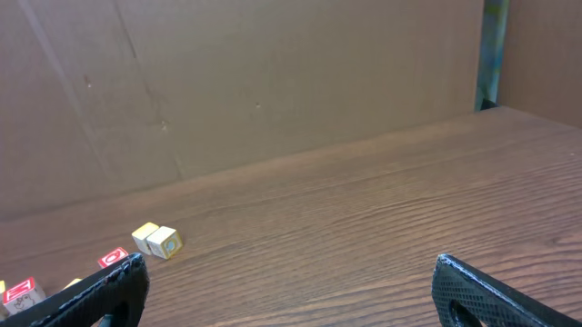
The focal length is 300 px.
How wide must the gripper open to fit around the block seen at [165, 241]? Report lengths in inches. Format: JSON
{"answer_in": 1.7}
